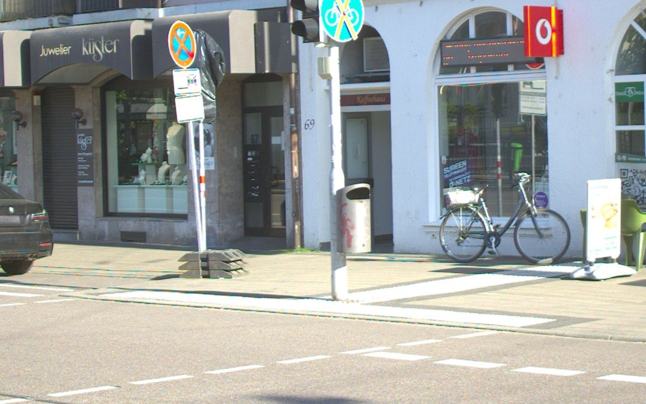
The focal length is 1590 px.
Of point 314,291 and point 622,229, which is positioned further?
point 622,229

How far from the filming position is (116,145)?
91.7ft

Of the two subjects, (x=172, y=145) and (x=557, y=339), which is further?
(x=172, y=145)

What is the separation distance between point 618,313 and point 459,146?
29.5 feet

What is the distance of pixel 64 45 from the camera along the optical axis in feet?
87.2

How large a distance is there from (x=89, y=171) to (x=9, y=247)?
704 centimetres

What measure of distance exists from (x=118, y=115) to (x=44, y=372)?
17016 mm

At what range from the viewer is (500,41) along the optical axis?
21.8 m

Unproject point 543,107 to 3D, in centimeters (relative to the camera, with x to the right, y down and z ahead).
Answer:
(350, -149, 2525)

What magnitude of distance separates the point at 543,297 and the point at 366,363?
4.72m

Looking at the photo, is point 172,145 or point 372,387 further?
point 172,145

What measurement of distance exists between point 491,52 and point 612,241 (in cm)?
458

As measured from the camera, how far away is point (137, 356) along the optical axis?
39.3 feet

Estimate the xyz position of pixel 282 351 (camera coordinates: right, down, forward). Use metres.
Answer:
(-0.31, 1.14, 12.27)

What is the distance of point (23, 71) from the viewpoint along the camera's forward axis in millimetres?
26997

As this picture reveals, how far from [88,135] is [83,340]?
15712mm

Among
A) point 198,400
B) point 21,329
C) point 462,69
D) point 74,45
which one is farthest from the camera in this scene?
point 74,45

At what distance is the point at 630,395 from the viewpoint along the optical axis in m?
9.81

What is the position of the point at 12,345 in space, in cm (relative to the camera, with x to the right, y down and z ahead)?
(-247, 113, 1271)

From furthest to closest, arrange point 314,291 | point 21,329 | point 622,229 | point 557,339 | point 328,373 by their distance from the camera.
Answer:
point 622,229 → point 314,291 → point 21,329 → point 557,339 → point 328,373

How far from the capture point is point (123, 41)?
83.4 ft

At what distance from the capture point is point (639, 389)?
10079mm

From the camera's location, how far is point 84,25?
26141 millimetres
